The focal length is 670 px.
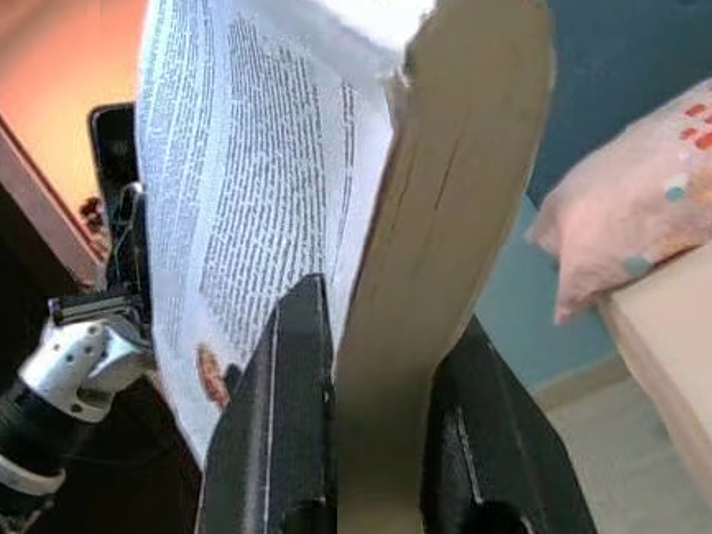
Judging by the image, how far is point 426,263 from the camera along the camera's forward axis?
0.228ft

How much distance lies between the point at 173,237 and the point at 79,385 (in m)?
0.210

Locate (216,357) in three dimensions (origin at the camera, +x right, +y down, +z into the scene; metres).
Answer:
(-0.033, 0.021, 0.157)

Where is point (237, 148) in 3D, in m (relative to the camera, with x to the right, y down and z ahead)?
(-0.024, -0.024, 0.134)

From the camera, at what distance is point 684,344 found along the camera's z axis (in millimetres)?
816

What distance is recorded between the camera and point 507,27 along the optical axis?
61mm

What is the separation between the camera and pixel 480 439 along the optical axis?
7.1 centimetres

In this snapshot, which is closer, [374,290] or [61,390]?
[374,290]

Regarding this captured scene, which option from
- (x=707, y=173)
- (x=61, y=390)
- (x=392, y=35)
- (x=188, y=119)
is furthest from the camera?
(x=707, y=173)

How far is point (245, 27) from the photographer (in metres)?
0.119

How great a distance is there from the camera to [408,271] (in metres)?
0.069

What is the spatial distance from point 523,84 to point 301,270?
5.6cm

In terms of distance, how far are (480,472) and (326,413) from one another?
1.6cm

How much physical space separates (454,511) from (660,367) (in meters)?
0.836

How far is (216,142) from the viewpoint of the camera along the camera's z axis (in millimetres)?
147

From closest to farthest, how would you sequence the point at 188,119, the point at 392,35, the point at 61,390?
the point at 392,35, the point at 188,119, the point at 61,390

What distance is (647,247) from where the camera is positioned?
2.845 feet

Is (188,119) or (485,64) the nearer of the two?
(485,64)

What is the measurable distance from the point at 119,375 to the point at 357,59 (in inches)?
12.77

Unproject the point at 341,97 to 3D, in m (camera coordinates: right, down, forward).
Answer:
(-0.002, -0.020, 0.078)

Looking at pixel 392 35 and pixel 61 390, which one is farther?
pixel 61 390

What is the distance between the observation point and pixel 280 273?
4.76 inches

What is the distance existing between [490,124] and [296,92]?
0.044 metres
